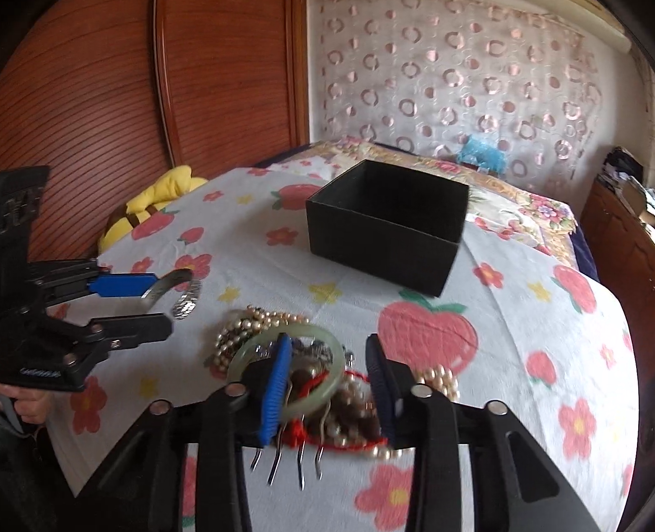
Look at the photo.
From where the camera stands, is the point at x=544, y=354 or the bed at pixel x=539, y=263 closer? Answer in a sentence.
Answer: The point at x=544, y=354 is closer.
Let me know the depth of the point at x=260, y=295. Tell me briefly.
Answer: 20.9 centimeters.
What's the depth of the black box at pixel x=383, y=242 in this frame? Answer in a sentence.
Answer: That's 19.4 centimeters.
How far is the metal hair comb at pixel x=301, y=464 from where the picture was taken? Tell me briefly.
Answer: Roughly 11.2 centimeters from the viewpoint.
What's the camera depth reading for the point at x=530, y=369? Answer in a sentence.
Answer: It's roughly 14.2 centimeters from the lens.
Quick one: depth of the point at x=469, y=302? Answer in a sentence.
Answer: That's 19.6 centimeters.
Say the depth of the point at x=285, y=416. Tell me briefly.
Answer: 10.6 centimeters or so.
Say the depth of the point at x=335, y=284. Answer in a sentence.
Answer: The depth is 21.6 centimeters.
